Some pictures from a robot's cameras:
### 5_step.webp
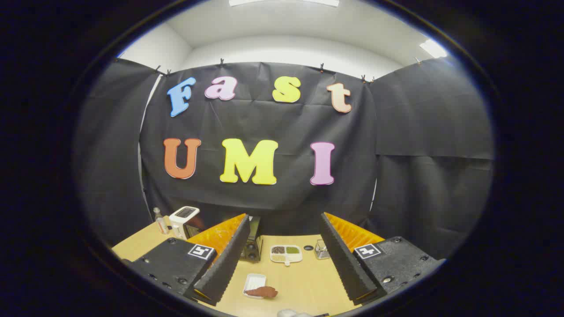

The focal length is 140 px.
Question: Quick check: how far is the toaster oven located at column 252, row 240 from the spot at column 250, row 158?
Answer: Around 54.5 centimeters

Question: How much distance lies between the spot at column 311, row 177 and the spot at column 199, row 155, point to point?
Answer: Around 73.4 centimeters

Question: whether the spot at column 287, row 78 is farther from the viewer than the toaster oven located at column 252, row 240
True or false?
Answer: True

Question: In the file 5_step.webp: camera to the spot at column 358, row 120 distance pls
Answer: Around 89.1 centimeters

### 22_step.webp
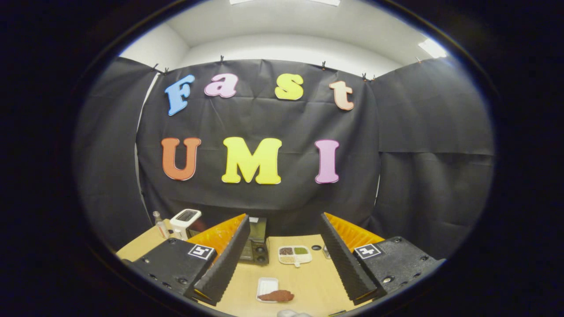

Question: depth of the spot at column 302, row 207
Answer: Around 82.9 centimeters

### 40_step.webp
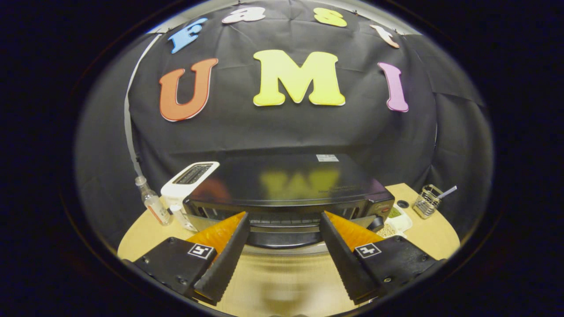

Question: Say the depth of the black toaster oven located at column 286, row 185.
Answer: Around 22.0 centimeters

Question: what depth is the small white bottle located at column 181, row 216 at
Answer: Around 25.2 centimeters

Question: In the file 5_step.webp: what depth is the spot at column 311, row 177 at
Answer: Around 85.4 centimeters

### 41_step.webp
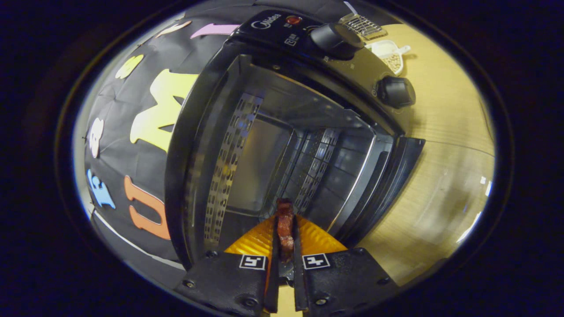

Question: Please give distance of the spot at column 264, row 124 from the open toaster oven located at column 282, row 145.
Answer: Around 6.4 centimeters

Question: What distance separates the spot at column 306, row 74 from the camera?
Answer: Around 7.2 centimeters

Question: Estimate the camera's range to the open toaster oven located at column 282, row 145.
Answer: Around 29.6 centimeters

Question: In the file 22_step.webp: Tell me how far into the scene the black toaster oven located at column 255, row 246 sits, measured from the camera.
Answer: Around 41.4 centimeters

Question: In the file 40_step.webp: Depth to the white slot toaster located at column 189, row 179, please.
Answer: Around 29.9 centimeters

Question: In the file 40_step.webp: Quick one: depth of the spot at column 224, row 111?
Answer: Around 46.6 centimeters

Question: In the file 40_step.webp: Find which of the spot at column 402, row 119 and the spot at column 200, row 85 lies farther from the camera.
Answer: The spot at column 402, row 119

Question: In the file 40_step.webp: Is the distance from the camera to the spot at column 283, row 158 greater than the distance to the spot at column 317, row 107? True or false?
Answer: False

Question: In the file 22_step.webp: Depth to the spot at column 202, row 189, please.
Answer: Around 74.9 centimeters

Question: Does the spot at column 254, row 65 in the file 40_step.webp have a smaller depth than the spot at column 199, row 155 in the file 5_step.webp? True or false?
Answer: True

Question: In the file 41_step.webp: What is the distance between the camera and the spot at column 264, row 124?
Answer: Around 26.8 centimeters

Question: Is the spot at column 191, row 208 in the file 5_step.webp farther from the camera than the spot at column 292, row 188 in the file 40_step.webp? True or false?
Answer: True

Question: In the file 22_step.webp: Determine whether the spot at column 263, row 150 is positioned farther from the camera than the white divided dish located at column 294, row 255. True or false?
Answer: True

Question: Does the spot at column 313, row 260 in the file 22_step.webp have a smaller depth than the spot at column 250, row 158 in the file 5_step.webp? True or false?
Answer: True

